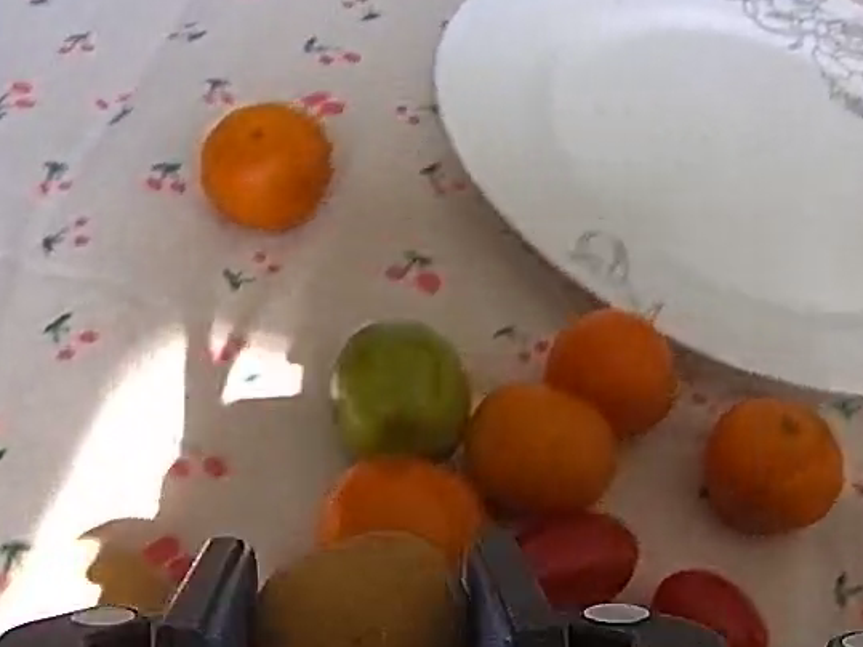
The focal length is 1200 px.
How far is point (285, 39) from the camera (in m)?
0.361
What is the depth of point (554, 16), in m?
0.373
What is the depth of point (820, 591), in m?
0.243
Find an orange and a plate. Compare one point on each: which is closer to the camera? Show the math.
Orange: pixel (266, 162), depth ≈ 28.8 cm
Plate: pixel (719, 141), depth ≈ 34.9 cm
Depths: 28.8 < 34.9
Answer: orange
